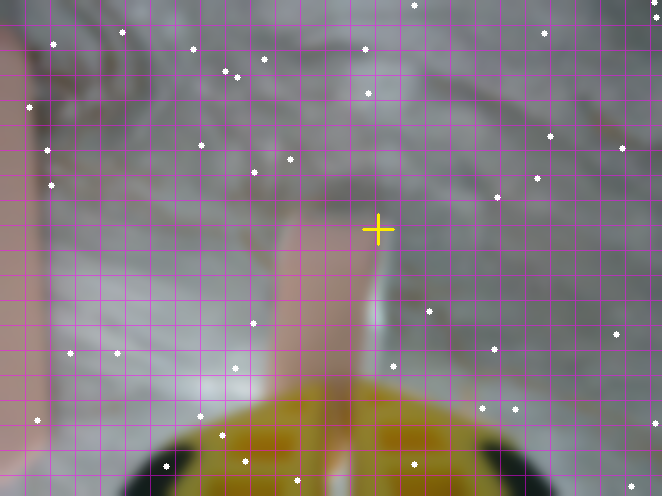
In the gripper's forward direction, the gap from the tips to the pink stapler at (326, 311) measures 1.1 cm.
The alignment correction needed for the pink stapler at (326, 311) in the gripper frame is 0.2 cm left and 1.8 cm up.
